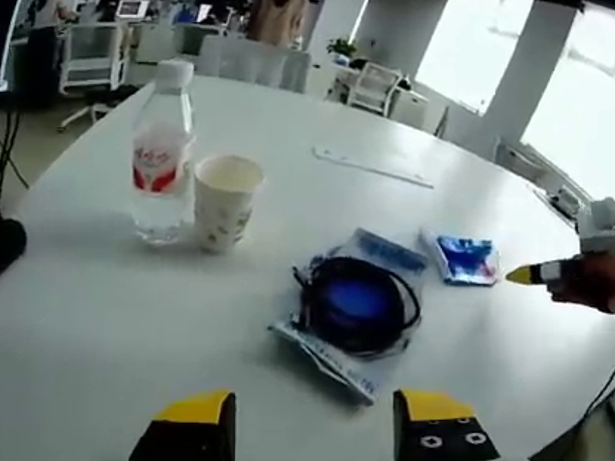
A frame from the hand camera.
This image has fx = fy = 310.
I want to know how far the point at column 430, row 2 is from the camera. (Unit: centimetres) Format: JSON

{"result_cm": 375.3}

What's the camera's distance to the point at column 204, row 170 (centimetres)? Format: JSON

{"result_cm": 28.1}

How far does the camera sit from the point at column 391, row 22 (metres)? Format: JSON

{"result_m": 4.739}

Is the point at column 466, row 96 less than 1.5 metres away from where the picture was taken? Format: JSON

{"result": false}

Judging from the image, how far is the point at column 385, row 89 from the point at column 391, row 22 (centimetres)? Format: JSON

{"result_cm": 286.0}

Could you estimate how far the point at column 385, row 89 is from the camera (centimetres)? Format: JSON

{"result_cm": 317.9}

